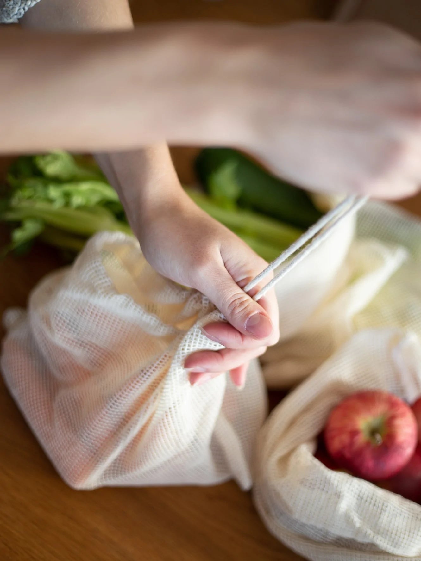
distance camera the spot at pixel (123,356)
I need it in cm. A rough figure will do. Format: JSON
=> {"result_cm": 63}
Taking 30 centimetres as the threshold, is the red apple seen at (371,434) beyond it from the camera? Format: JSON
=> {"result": true}
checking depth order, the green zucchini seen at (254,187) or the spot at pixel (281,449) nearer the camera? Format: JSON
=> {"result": "spot at pixel (281,449)"}
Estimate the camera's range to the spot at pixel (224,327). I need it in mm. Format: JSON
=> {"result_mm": 568}
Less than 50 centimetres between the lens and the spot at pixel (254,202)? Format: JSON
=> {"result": false}
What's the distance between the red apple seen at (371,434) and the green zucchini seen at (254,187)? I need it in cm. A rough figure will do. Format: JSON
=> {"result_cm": 30}
